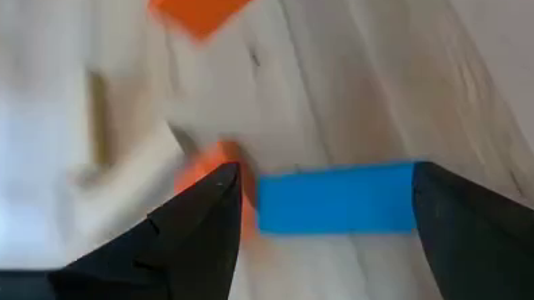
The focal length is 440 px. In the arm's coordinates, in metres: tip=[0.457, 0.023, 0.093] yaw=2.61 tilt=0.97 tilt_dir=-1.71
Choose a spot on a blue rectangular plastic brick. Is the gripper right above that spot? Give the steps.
Blue rectangular plastic brick: at (336, 199)
Going straight down, the gripper lands at: (411, 244)
Gap right in the image ≈ -0.023 m
Gap up in the image ≈ 0.017 m
Image right, in the arm's axes = (cos(yaw), sin(yaw)) = (cos(2.61), sin(2.61)) = (-0.862, 0.507)
Image up, in the arm's axes = (-sin(yaw), cos(yaw)) = (-0.507, -0.862)
Move = gap right × image right + gap up × image up = -0.023 × (-0.862, 0.507) + 0.017 × (-0.507, -0.862) = (0.011, -0.026) m
Goal = tip + move = (0.457, 0.023) + (0.011, -0.026) = (0.468, -0.003) m
Length of the move = √(0.011² + (-0.026)²) = 0.028 m
Lined up (within 0.02 m)? 0.028 ≥ 0.02, so no
